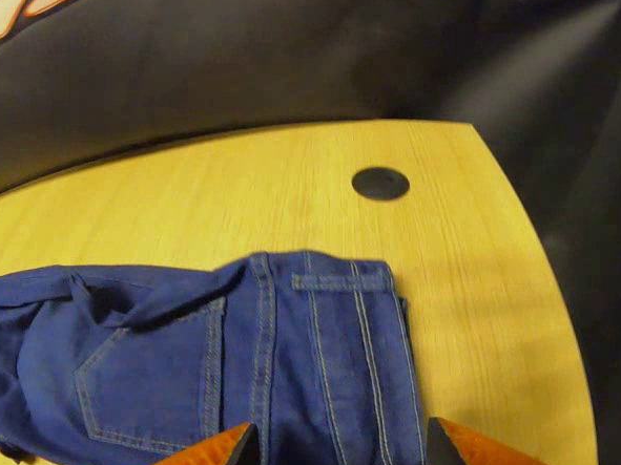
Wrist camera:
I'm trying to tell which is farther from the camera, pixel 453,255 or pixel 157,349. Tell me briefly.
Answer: Ranking pixel 453,255 and pixel 157,349 by depth, the farther comes out as pixel 453,255.
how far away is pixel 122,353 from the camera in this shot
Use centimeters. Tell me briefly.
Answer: From where the picture was taken, pixel 122,353 is about 19.9 cm away.
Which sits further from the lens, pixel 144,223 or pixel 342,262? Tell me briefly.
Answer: Of pixel 342,262 and pixel 144,223, the camera is farther from pixel 144,223.
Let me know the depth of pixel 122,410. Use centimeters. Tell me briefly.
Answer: From the lens, pixel 122,410 is about 16.9 cm away.
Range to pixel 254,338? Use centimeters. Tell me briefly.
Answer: The z-distance from the camera to pixel 254,338 is 19.9 cm.
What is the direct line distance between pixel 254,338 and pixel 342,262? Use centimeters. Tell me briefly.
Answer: The segment joining pixel 254,338 and pixel 342,262 has a length of 8.4 cm.
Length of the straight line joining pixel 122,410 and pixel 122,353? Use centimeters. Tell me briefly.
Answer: Straight-line distance, pixel 122,410 to pixel 122,353: 4.7 cm.
